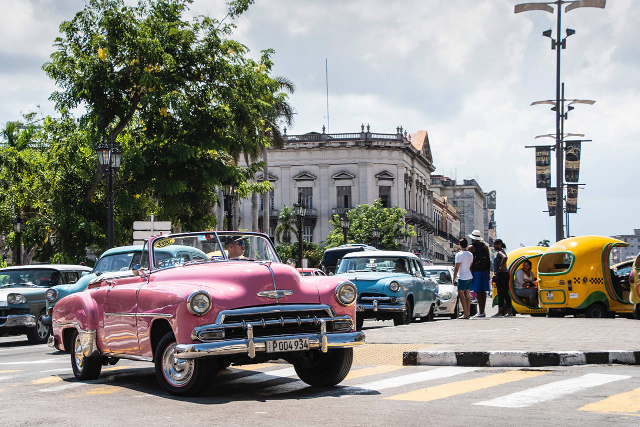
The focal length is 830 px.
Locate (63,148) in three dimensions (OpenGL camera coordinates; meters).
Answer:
(-9.32, 2.34, -30.20)

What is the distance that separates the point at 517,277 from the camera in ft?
70.4

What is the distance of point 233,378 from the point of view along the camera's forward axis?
9625 millimetres

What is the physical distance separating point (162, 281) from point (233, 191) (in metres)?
20.0

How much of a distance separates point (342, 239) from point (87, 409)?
7210 centimetres

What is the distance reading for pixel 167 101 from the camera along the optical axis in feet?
90.9

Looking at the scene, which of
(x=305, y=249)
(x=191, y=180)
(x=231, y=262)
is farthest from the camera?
(x=305, y=249)

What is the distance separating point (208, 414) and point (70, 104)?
79.3 feet

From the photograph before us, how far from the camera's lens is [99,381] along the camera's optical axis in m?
9.60

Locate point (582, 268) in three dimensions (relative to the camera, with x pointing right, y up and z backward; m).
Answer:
(6.15, -1.29, -19.52)

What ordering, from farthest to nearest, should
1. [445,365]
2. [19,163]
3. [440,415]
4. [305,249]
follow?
[305,249] > [19,163] > [445,365] > [440,415]

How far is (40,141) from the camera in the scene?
128ft

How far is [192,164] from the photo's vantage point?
2931 cm

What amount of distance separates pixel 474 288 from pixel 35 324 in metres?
9.79

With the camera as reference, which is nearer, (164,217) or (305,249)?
(164,217)

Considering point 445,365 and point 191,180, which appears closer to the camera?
point 445,365

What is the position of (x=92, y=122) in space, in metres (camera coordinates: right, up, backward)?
(-7.69, 3.05, -28.09)

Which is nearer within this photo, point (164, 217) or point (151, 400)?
point (151, 400)

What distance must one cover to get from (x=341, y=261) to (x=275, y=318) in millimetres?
11776

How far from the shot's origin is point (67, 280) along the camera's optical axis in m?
18.3

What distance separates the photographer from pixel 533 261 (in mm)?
21922

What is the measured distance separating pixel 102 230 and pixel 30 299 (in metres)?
13.1

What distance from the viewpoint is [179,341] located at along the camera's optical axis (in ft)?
24.9
